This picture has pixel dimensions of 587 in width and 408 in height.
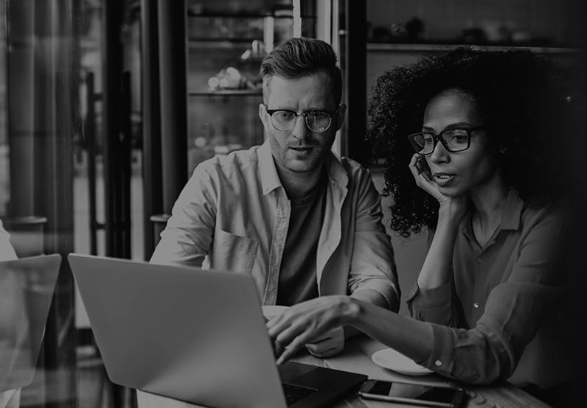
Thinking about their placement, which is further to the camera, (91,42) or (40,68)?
(91,42)

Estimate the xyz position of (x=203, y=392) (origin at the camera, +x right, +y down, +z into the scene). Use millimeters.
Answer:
(-147, 309, 1040)

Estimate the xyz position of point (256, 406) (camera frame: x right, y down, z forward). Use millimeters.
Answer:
(-57, 312, 973)

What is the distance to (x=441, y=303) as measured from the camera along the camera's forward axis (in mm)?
1574

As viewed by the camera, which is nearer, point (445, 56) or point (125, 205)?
point (445, 56)

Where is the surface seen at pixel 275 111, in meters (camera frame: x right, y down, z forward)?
(-0.05, -0.27, 1.82)

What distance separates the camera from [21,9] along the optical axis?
190cm

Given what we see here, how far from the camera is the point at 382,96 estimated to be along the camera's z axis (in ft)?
6.86

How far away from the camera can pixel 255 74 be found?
362 centimetres

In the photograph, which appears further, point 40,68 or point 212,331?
point 40,68

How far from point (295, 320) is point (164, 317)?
210 mm

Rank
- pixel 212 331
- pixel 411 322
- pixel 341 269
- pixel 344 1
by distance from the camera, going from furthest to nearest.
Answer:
pixel 344 1, pixel 341 269, pixel 411 322, pixel 212 331

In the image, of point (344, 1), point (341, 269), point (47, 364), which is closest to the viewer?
point (341, 269)

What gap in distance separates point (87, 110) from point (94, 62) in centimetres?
30

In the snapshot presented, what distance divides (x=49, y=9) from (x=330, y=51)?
1.01 m

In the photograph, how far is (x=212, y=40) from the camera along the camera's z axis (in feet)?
12.0

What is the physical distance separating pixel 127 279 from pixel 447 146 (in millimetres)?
1011

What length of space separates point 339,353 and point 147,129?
2242 mm

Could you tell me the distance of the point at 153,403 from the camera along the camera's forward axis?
3.60 ft

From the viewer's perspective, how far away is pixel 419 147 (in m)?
1.80

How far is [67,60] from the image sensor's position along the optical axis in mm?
2379

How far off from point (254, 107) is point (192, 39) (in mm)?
524

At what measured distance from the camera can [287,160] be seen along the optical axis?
184 cm
